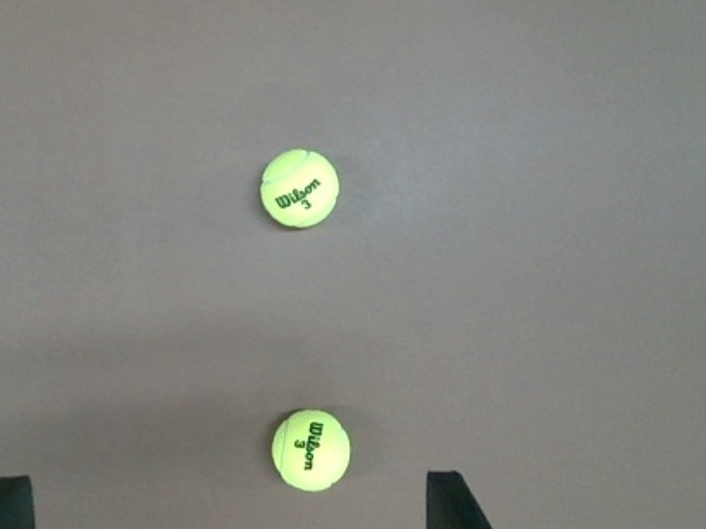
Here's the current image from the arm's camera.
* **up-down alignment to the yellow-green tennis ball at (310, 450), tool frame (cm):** 16.1 down
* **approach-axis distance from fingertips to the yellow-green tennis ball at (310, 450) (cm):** 38.2
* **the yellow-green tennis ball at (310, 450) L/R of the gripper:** right
